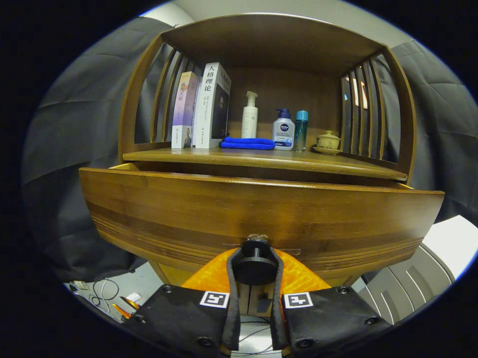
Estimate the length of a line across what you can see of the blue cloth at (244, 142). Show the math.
Actual size ≈ 13.4 cm
Edges: (221, 142), (275, 144)
Size in the image = √((275 - 221)² + (144 - 142)²) = 54 px
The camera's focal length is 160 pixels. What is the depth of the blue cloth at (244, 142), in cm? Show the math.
Distance from the camera = focal length × actual size / size in the image = 160 × 13.4 / 54 = 39.7 cm
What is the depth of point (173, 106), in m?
0.358
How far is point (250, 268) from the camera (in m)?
0.108
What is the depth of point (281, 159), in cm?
21.6
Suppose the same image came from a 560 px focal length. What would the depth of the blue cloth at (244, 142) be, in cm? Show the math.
Distance from the camera = focal length × actual size / size in the image = 560 × 13.4 / 54 = 139.0 cm
